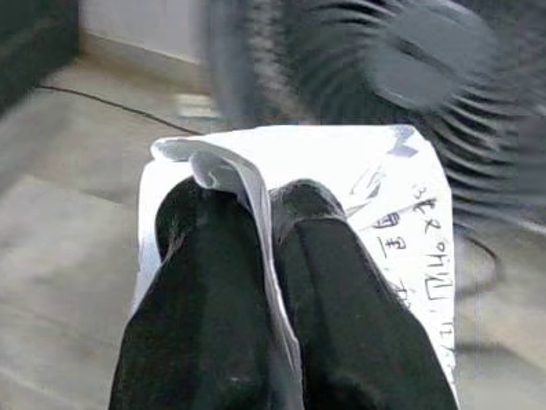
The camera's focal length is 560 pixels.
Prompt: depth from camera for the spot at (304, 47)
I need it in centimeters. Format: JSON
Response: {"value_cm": 32.6}

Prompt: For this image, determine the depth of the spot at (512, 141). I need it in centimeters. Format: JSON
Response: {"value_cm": 33.0}

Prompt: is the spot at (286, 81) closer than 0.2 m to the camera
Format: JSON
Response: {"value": false}

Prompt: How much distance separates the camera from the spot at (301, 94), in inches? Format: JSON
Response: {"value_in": 13.5}

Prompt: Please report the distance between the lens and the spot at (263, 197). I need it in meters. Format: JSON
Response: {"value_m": 0.079}

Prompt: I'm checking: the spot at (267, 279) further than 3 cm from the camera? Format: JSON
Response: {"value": true}

